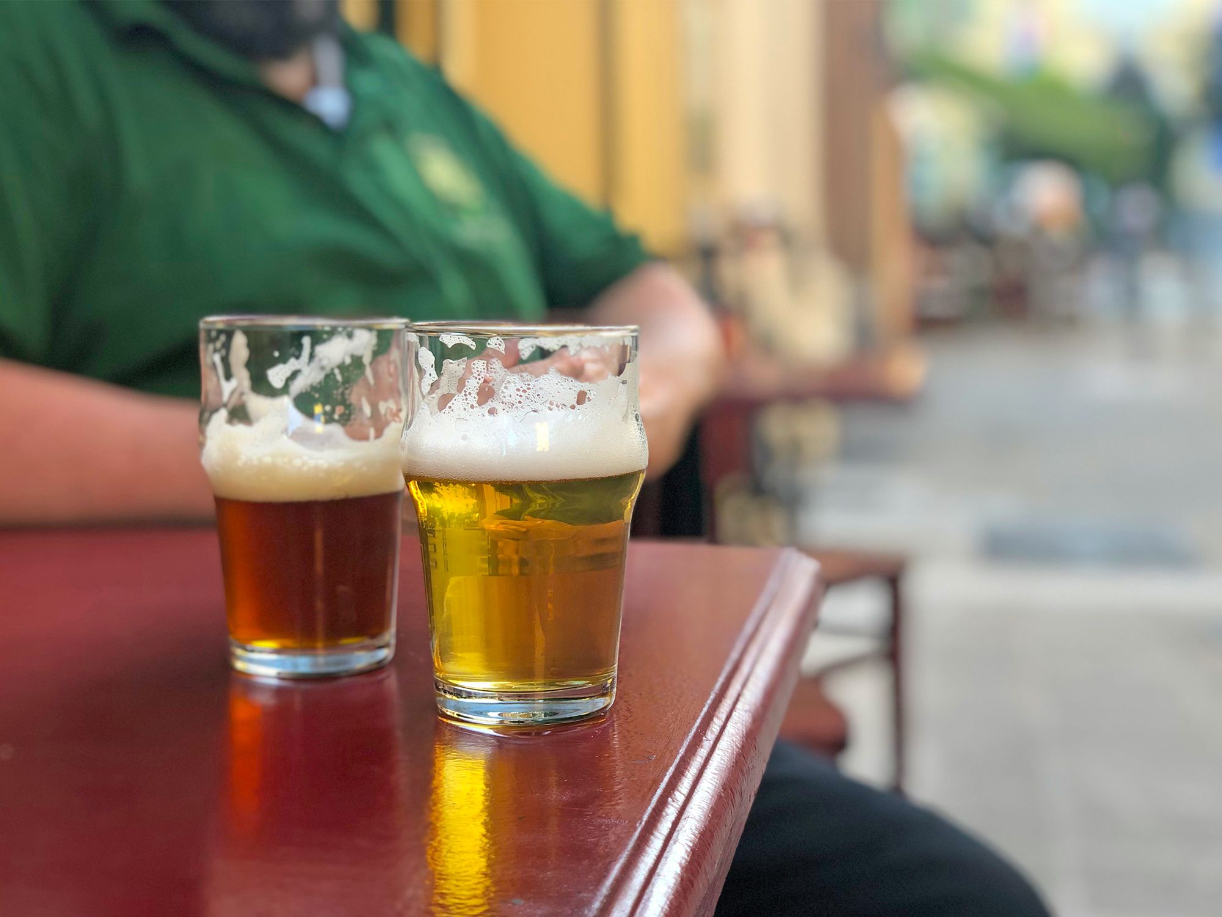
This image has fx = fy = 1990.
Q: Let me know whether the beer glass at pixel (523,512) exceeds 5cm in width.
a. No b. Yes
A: b.
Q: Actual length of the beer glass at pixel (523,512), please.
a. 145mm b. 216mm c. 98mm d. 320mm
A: a.
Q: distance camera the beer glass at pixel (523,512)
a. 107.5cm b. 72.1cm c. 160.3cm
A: b.
